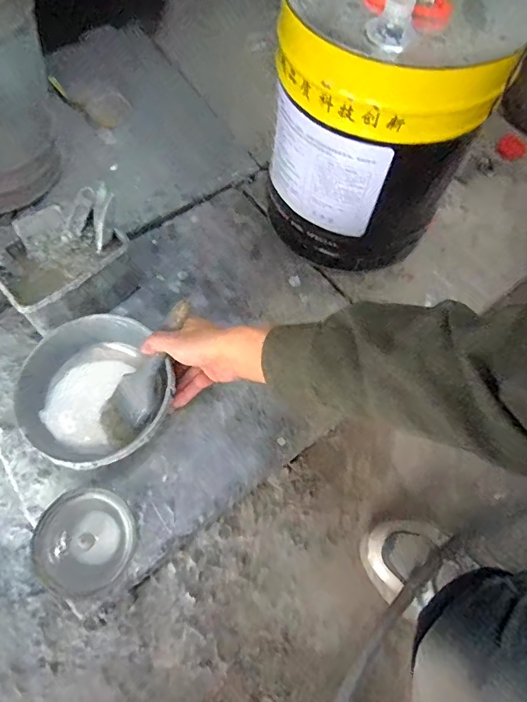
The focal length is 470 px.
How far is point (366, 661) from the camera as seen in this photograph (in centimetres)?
56.4

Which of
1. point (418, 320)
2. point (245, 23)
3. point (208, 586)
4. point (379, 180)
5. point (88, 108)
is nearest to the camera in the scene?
point (418, 320)

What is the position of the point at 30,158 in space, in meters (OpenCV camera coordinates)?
(-0.354, -0.293, 0.674)

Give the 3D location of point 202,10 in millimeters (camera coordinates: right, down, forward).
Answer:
(-129, -722, 924)

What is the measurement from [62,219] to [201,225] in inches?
8.46

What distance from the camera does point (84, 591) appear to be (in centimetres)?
50.2

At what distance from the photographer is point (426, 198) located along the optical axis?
29.66 inches

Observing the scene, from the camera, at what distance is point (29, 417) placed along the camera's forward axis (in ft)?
1.671

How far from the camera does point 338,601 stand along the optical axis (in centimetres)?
59.0

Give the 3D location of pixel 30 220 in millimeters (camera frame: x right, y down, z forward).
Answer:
(-291, -163, 559)

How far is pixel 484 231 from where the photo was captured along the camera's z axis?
749mm

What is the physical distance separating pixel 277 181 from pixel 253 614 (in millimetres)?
540

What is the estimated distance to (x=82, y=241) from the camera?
580 mm

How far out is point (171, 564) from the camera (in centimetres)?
58.9

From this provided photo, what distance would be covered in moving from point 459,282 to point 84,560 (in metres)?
0.610

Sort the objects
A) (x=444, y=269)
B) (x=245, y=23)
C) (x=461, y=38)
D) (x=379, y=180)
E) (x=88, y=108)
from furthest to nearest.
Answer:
(x=245, y=23) > (x=88, y=108) > (x=444, y=269) > (x=379, y=180) > (x=461, y=38)

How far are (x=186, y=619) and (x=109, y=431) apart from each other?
0.765 ft

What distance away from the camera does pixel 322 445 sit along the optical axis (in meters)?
0.652

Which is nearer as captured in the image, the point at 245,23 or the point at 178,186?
the point at 178,186

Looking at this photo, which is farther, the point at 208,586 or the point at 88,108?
the point at 88,108

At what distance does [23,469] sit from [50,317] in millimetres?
180

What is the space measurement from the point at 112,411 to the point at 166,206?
14.43 inches

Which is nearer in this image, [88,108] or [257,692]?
[257,692]
